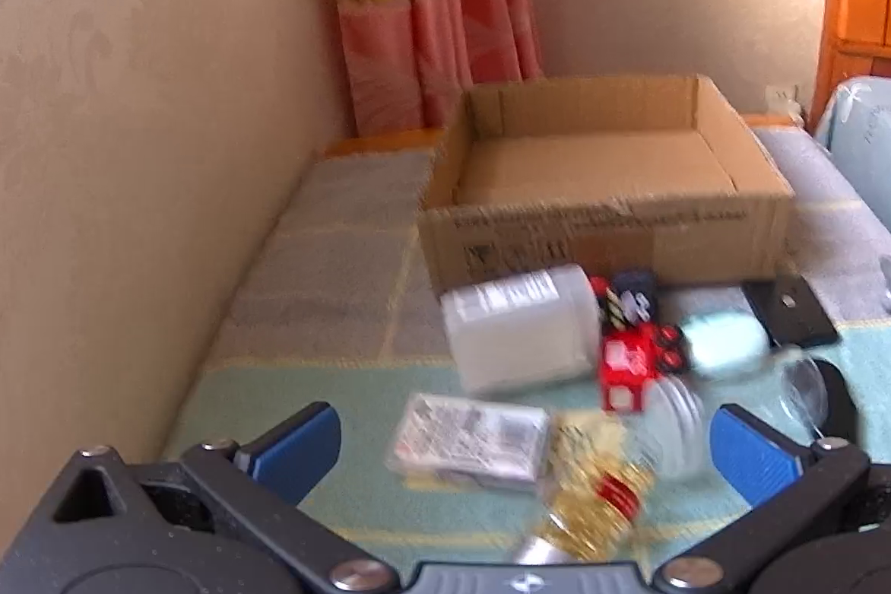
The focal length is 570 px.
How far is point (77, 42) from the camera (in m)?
0.239
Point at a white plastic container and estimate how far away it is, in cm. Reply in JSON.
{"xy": [522, 331], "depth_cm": 30.8}
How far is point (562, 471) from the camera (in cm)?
29.1
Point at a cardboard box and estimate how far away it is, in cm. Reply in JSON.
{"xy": [607, 176], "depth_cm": 50.3}
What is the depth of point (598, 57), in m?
1.223
